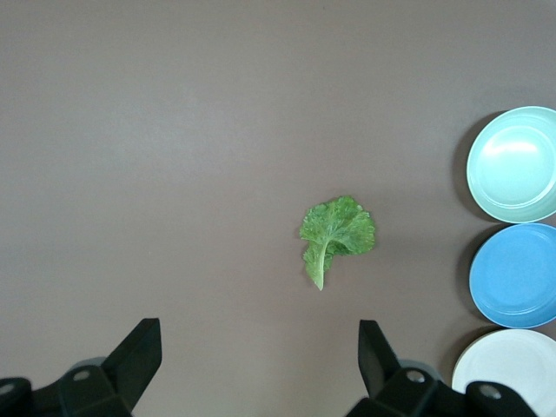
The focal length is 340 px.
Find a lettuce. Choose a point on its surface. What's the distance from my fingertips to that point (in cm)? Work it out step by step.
Where the fingertips would meet: pixel (259, 339), depth ~ 16.4 cm
Lettuce: pixel (336, 228), depth ~ 60.7 cm
Ahead = object depth - fingertip depth = 60.7 - 16.4 = 44.3 cm
Right of the fingertips ~ 11.1 cm
Down from the fingertips ~ -3.4 cm
Straight-line distance = sqrt(ahead**2 + right**2 + down**2) = sqrt(44.3**2 + 11.1**2 + (-3.4)**2) = 45.8 cm
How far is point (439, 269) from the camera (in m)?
0.63
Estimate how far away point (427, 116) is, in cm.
58.7
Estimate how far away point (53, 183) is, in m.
0.62
